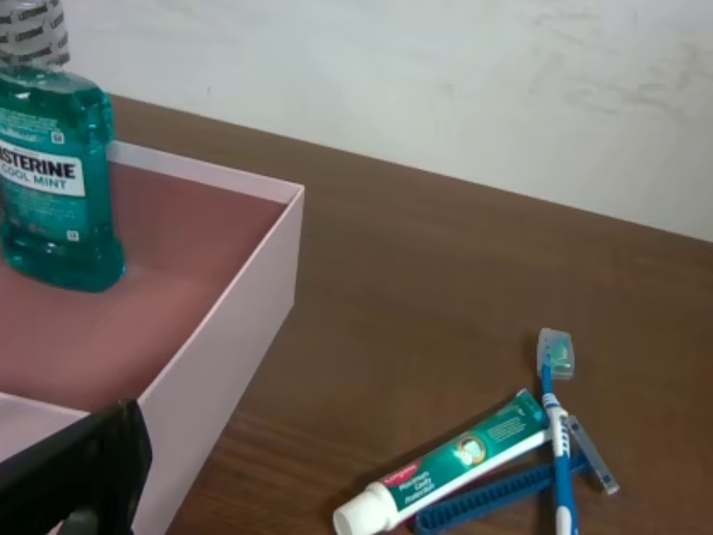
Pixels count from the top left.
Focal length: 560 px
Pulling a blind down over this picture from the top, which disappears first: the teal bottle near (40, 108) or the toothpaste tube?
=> the teal bottle
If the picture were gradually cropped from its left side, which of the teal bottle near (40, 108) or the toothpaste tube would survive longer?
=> the toothpaste tube
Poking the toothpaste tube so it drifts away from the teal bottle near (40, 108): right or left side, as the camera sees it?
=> left
